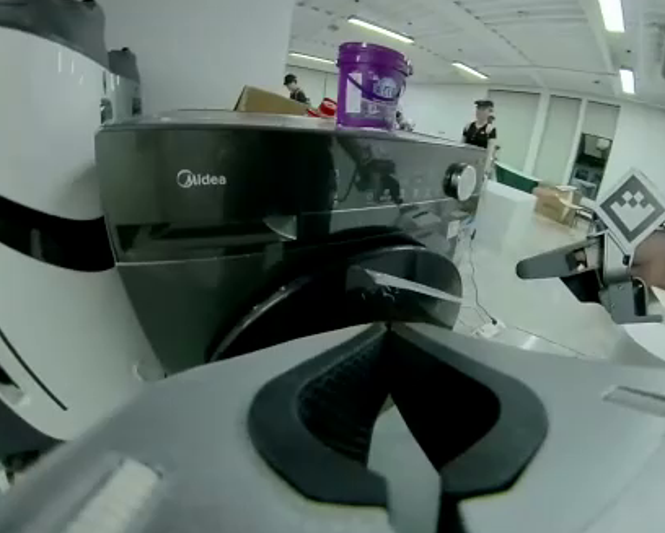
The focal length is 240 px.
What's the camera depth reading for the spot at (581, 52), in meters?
1.43
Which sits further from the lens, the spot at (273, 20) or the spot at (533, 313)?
spot at (533, 313)
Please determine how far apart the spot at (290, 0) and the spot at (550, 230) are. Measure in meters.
4.23
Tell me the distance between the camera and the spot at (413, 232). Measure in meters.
0.36
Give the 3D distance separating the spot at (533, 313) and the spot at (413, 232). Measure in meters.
1.81
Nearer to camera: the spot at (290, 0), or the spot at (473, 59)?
spot at (290, 0)
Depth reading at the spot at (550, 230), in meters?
2.82
